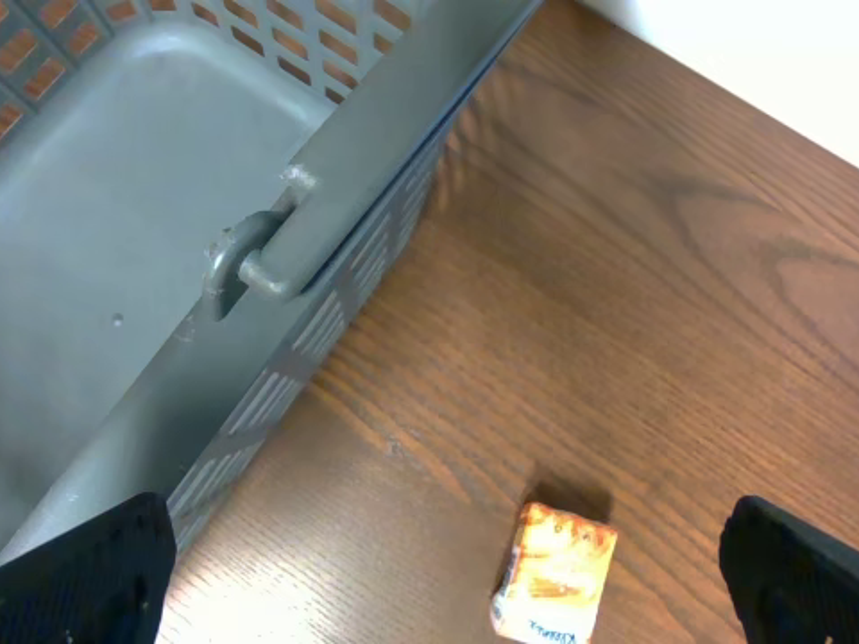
How far am I from the orange box at pixel [548, 598], measured at the fingertips? -> 0.263 m.
How far am I from the grey basket at pixel [142, 215], measured at the fingertips? -> 0.357 m.
